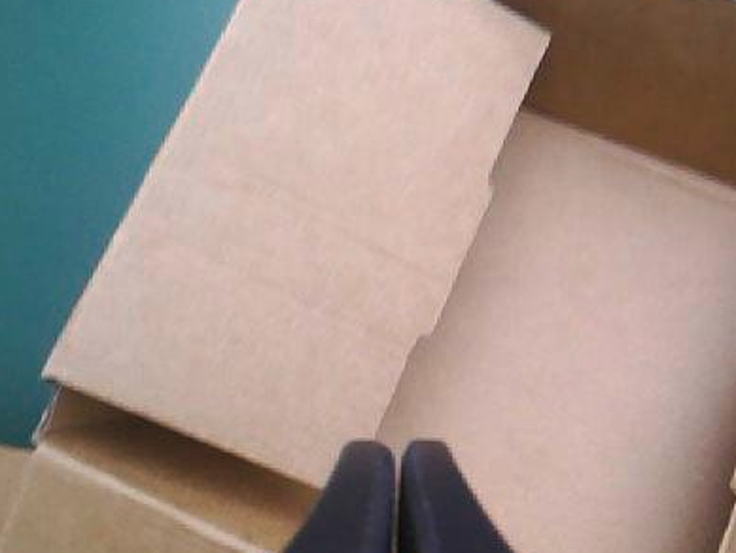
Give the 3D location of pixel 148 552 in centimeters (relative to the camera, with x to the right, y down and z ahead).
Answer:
(-5.6, 7.0, 24.0)

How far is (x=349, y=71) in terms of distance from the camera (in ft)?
0.922

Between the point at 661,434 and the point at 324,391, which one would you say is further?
the point at 661,434

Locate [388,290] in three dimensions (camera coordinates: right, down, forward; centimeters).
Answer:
(0.6, 0.4, 27.7)

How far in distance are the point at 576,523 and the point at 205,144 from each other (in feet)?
0.668

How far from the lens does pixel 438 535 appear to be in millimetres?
94

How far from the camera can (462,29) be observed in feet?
0.972

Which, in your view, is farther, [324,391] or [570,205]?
[570,205]

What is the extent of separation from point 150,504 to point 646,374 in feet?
0.687

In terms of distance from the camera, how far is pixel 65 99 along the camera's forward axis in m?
0.416

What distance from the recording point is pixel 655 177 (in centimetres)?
38.7

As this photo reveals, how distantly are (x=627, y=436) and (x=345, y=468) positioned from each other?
278 mm

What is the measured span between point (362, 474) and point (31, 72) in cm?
36.6

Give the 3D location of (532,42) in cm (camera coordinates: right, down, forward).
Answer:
(5.4, -7.7, 30.8)

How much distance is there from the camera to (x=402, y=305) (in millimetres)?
277

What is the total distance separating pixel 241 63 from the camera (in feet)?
0.894

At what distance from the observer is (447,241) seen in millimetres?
284

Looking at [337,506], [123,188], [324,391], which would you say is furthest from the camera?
[123,188]

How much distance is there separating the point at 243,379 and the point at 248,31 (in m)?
0.102

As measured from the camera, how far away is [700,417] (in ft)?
1.193

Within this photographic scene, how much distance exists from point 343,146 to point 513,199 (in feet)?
0.432

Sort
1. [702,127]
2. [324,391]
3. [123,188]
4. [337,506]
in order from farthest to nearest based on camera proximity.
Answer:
[123,188], [702,127], [324,391], [337,506]

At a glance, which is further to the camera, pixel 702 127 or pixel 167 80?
pixel 167 80
